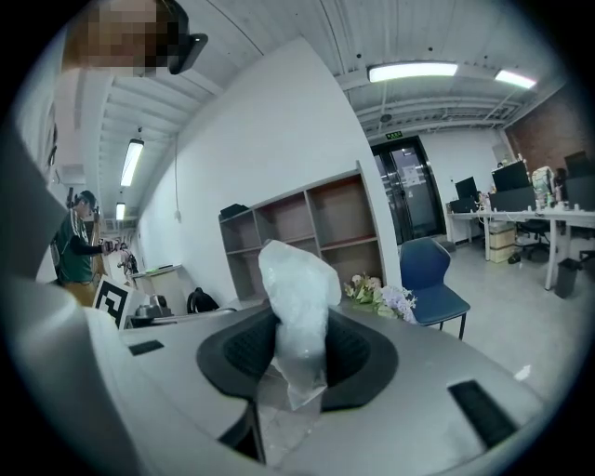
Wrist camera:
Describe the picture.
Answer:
A fisheye view shows a gripper holding a crumpled, translucent whitish item in an office with empty shelves, flowers, a blue chair, desks with monitors and a person at the left.
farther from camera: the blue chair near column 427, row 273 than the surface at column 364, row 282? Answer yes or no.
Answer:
Yes
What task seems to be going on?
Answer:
Gripping a crumpled, whitish plastic-like item
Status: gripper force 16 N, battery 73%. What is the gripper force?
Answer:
16 N
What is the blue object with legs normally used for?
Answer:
Sitting on
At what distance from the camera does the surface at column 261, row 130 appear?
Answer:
The range from the camera to the surface at column 261, row 130 is 83.0cm.
